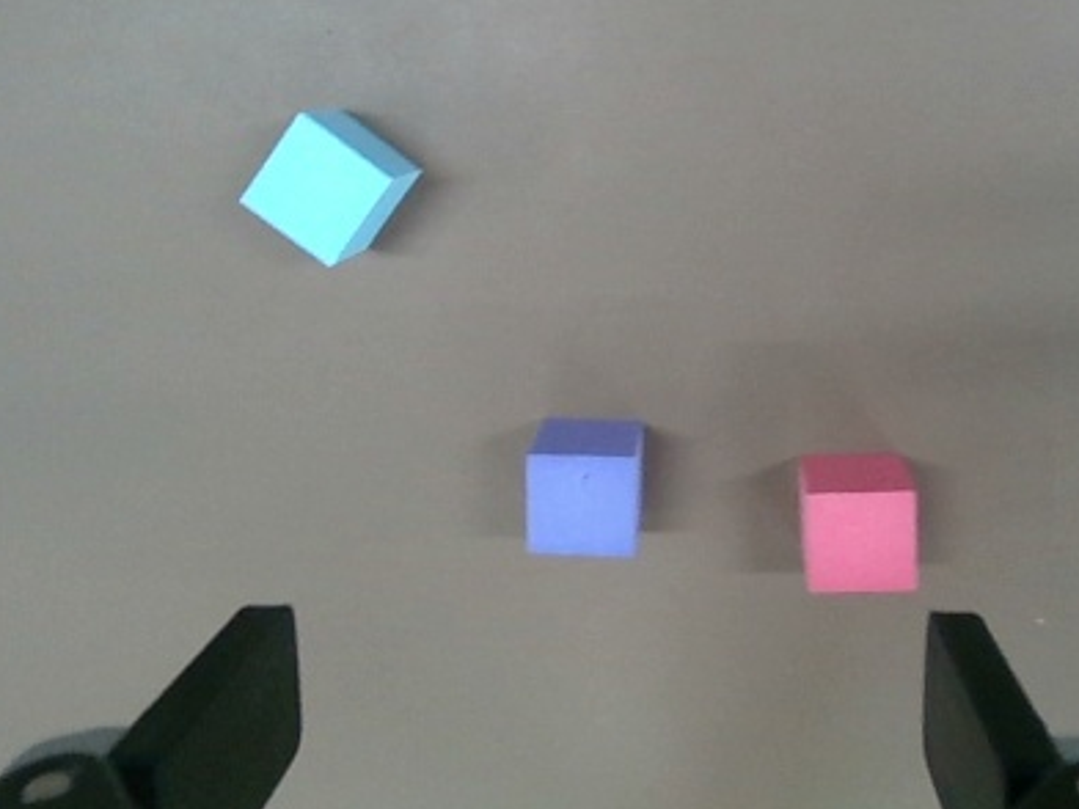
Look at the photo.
Operator: Which way should the light blue block at pixel column 328, row 188 slide to get farther from the centre of the photo, right or left?
Robot: left
Operator: If you cut the photo vertically between the light blue block at pixel column 328, row 188 and the purple cube at pixel column 587, row 463, would the purple cube at pixel column 587, row 463 be on the right-hand piece?
Robot: yes
